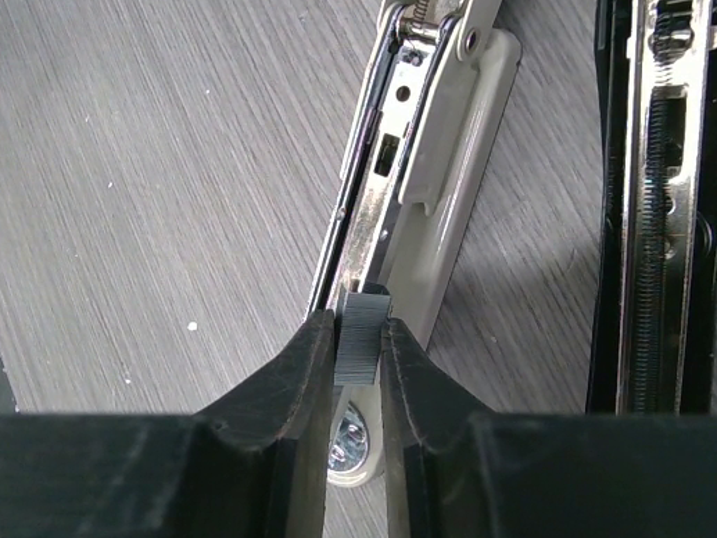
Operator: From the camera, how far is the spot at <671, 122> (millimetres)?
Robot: About 102 millimetres.
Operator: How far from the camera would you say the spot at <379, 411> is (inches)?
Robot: That's 7 inches.
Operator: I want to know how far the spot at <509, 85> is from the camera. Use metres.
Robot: Depth: 0.14 metres.
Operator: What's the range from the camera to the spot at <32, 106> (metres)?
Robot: The depth is 0.28 metres.
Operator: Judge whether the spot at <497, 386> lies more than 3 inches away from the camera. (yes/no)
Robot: Yes
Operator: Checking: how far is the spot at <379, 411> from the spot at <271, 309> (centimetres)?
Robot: It's about 6 centimetres.
